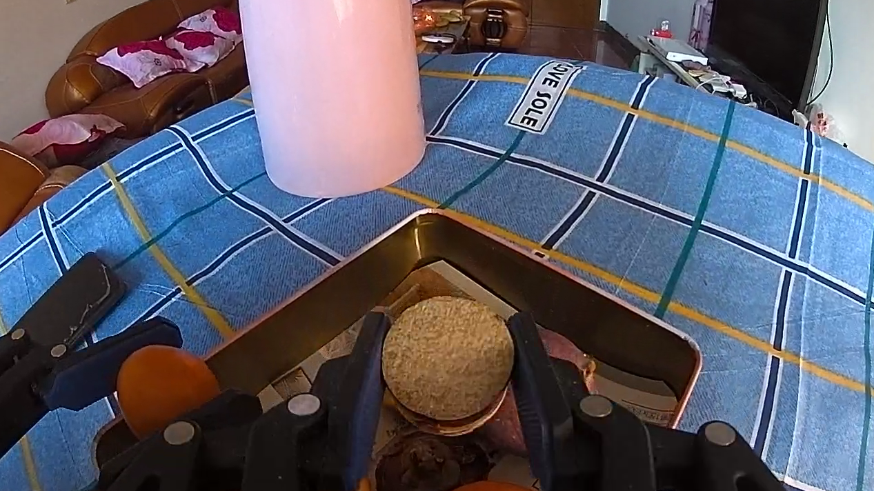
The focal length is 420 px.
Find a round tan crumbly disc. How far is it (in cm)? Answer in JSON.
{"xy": [449, 348], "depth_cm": 10.3}
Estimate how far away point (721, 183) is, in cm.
26.1
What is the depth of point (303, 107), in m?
0.269
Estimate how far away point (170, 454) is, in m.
0.057
